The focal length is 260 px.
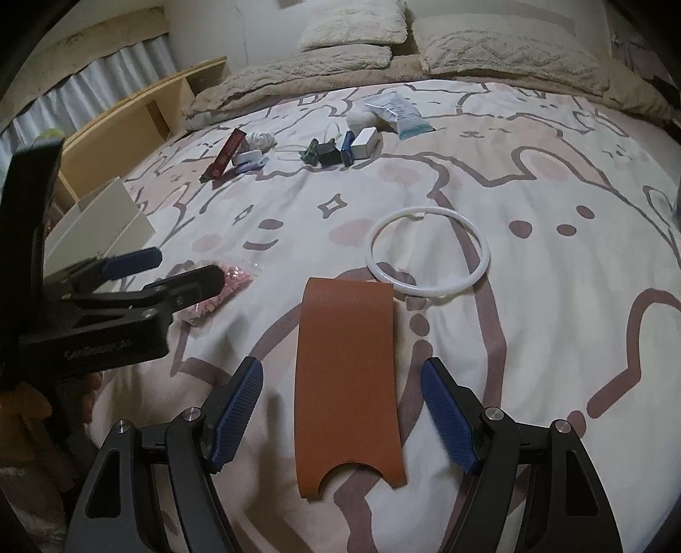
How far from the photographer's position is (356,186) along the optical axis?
0.765ft

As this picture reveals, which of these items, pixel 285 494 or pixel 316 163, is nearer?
pixel 285 494

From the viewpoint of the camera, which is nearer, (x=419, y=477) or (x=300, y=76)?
(x=419, y=477)

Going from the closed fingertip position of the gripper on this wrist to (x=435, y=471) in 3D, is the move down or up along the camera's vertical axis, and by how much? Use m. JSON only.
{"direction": "down", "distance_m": 0.037}

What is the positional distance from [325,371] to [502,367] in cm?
8.3

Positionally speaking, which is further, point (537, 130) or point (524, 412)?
point (537, 130)

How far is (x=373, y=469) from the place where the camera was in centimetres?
9.3

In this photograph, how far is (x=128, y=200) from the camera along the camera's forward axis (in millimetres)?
271

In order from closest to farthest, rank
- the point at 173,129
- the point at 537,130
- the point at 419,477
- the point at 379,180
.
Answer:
the point at 419,477 → the point at 379,180 → the point at 537,130 → the point at 173,129

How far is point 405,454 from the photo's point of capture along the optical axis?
0.094 meters

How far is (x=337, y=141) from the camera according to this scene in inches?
12.78

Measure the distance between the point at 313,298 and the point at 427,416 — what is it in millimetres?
77

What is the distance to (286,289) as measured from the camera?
6.73 inches

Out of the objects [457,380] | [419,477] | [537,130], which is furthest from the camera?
[537,130]

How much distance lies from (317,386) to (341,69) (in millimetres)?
872

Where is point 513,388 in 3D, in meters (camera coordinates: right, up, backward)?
(0.078, -0.044, -0.097)

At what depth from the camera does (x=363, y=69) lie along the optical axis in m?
0.575

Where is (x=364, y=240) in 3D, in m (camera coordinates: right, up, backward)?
(0.015, 0.037, -0.181)

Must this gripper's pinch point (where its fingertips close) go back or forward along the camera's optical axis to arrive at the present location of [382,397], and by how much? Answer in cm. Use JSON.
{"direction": "back", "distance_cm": 2.7}

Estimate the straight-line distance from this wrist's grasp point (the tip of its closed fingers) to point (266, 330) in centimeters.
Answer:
5.5

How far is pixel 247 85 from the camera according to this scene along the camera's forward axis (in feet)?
2.145

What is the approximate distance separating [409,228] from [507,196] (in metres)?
0.099

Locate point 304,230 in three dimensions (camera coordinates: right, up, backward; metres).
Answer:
(-0.031, 0.050, -0.207)

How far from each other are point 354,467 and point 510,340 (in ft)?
0.314

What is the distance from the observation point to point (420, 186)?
8.36 inches

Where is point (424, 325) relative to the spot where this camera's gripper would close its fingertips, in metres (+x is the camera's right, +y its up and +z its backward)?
(0.041, 0.020, -0.001)

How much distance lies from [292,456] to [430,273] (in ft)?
0.407
